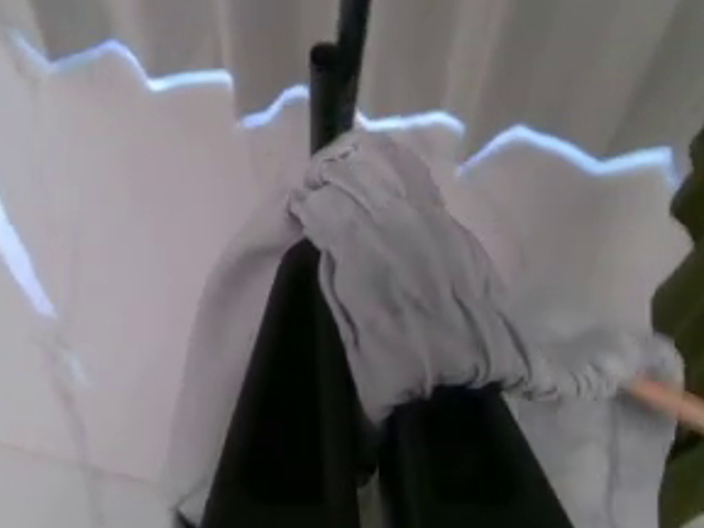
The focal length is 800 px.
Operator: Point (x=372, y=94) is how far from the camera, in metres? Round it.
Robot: 1.46 metres, roughly.
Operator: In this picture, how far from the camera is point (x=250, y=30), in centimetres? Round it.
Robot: It's 135 centimetres away.
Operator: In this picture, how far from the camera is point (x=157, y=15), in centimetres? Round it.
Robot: Maybe 139 centimetres.
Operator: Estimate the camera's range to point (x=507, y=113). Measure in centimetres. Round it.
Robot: Around 142 centimetres.
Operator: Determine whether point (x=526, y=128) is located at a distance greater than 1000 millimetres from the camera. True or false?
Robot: True
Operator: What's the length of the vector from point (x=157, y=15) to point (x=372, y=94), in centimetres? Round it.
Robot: Looks like 41 centimetres.
